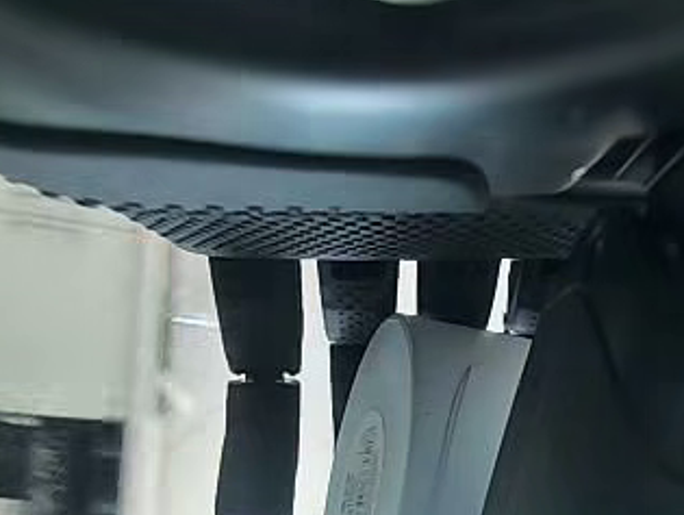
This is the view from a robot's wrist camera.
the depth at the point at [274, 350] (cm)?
15.0 cm.
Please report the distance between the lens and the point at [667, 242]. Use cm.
5.4 cm.
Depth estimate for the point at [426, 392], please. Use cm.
9.5 cm.
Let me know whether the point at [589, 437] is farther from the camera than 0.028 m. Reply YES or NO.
YES.
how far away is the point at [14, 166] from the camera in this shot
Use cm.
6.9 cm.
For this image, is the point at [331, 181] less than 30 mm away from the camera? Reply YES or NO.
NO.
